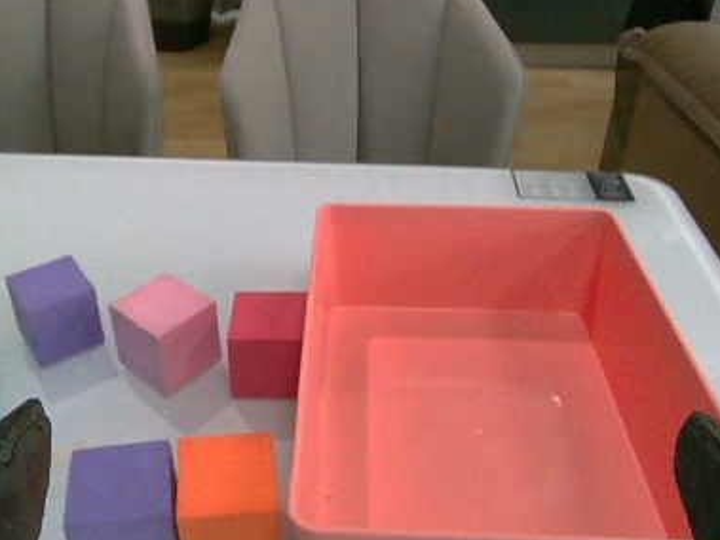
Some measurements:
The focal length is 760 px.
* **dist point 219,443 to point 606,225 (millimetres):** 358
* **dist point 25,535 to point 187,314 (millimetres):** 484
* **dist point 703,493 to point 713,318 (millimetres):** 653
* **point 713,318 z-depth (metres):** 0.693
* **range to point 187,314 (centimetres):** 56.4
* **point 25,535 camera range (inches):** 3.5
